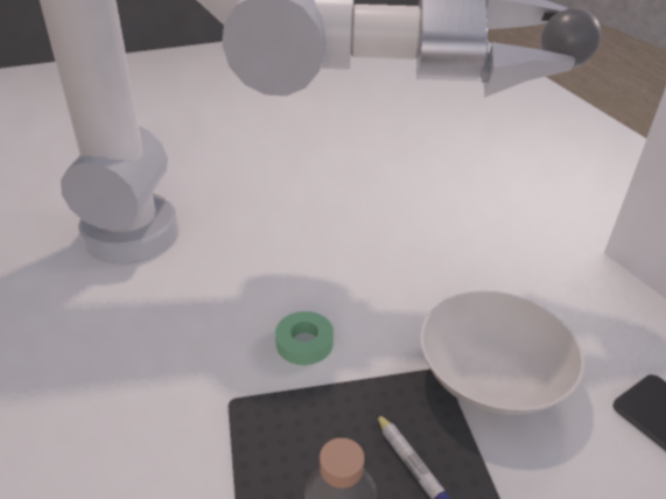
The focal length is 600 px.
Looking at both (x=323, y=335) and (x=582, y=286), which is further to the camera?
(x=582, y=286)

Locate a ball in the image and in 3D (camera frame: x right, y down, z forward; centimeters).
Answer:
[572, 35], at (23.0, -20.6, 58.4)

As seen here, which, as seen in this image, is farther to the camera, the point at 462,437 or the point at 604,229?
the point at 604,229

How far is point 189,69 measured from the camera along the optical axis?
132.5cm

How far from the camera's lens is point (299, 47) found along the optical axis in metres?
0.577

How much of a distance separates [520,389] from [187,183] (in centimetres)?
59.5

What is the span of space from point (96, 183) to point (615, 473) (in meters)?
0.650

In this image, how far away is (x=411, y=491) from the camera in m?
0.552

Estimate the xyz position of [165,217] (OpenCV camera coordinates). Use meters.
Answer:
(-0.230, -0.044, 0.830)

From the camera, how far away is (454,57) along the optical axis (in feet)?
1.912

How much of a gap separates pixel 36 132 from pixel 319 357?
29.36 inches

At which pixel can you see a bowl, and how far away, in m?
(502, 352), 0.681 m

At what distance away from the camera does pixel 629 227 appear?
0.784m

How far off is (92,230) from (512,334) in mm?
551

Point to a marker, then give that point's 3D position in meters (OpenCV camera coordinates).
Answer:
[415, 465], at (0.077, 0.201, 0.558)

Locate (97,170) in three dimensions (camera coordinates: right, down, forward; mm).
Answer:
(-282, -94, 725)

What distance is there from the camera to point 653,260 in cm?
76.3

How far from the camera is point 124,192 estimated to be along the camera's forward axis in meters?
0.740

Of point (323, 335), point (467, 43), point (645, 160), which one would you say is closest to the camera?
point (467, 43)

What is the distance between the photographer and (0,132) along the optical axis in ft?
3.578
